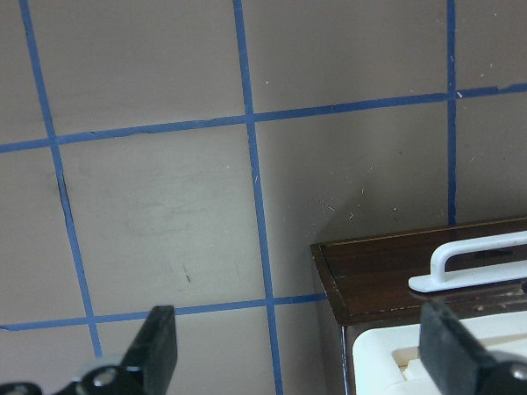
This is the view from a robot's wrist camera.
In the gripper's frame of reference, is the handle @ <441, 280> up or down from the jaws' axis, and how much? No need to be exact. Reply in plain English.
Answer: The up/down offset of the handle @ <441, 280> from the tool axis, in gripper coordinates, is 6cm down.
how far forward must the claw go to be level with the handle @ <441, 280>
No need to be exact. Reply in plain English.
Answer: Projected onto the approach axis, the distance from the fingertips to the handle @ <441, 280> comes to 19cm.
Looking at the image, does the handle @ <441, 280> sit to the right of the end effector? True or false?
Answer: true
